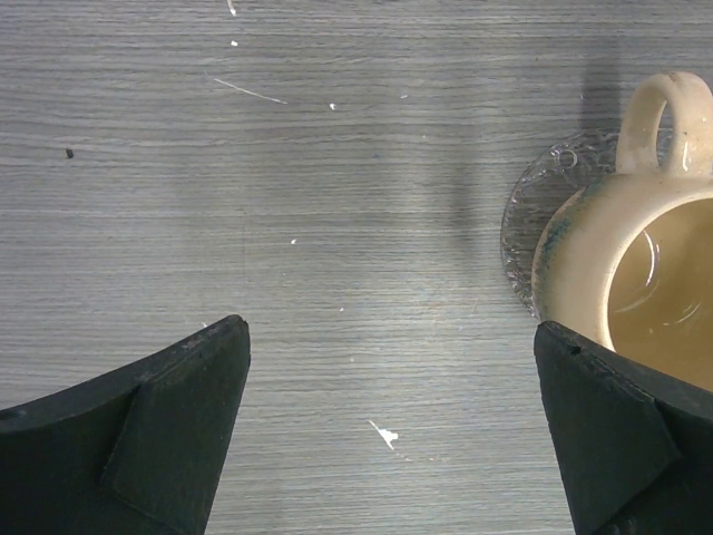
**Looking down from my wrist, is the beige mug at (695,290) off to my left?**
no

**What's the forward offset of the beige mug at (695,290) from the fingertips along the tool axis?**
about 6.1 centimetres

